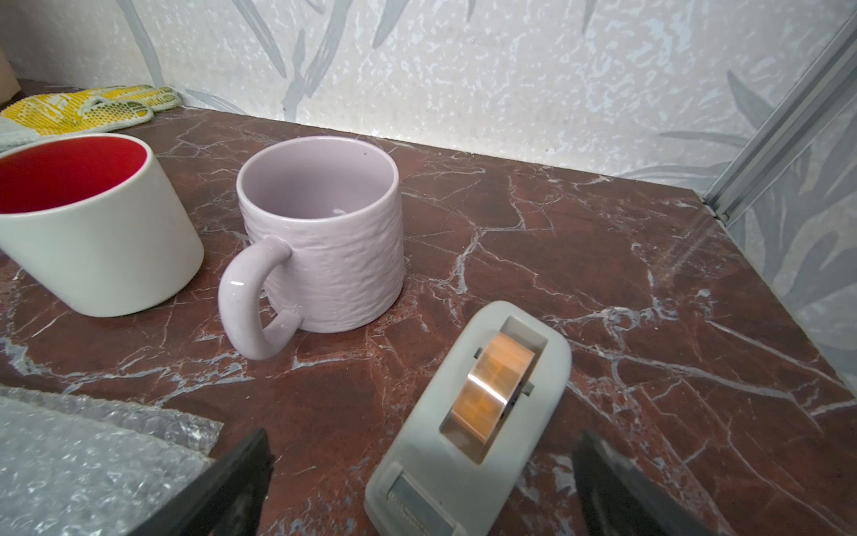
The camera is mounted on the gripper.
(1) Of the two upright gridlines in a rule-of-thirds overlay, which one, right or left, is more distant from the bubble wrap at (87, 475)?
A) right
B) left
Solution: A) right
(2) If you swept your gaze across the photo from one side edge to the other, which edge, right or left, should you start from to reach the bubble wrap at (87, 475) as early as possible?
A) left
B) right
Solution: A) left
